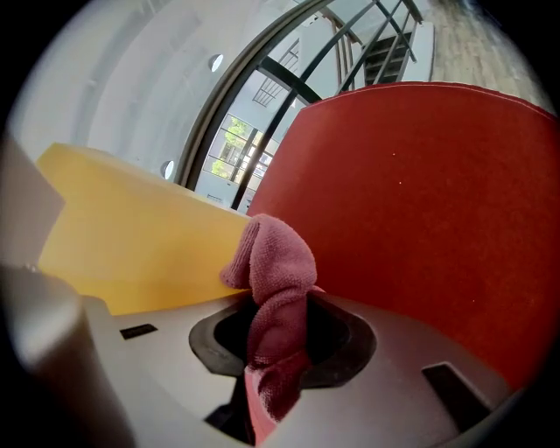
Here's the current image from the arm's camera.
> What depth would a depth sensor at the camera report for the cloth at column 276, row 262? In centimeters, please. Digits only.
7.8
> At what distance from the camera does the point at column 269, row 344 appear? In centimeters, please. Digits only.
6.5
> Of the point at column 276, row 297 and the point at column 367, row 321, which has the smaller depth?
point at column 367, row 321
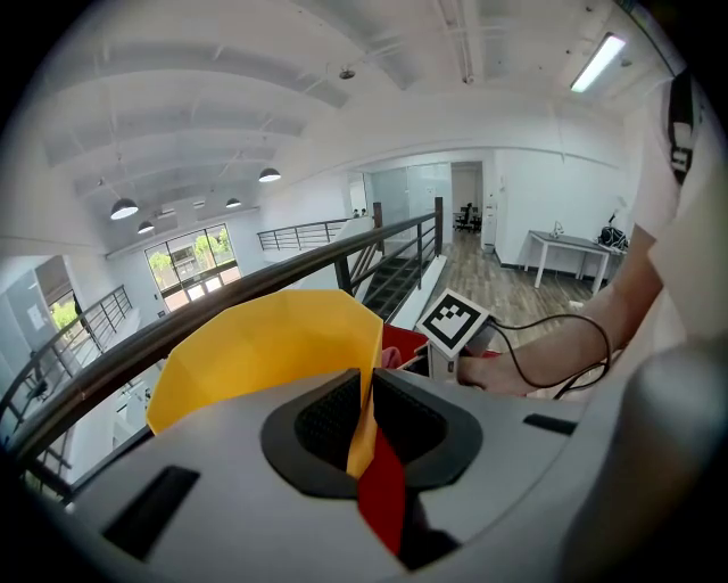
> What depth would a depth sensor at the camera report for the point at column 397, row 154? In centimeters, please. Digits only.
295.8
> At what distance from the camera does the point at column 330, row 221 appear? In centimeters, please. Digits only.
442.6
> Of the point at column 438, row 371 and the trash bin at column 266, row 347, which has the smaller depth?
point at column 438, row 371
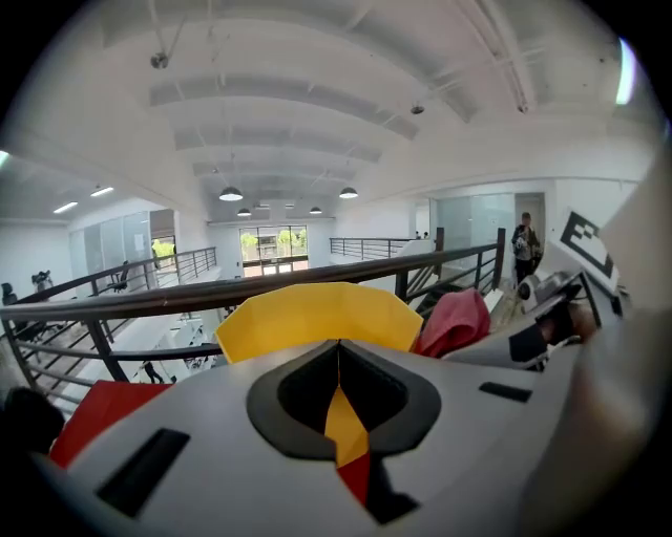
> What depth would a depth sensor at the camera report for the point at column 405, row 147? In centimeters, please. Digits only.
321.9
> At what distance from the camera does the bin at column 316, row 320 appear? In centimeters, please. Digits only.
27.0
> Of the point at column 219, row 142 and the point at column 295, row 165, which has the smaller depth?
point at column 219, row 142
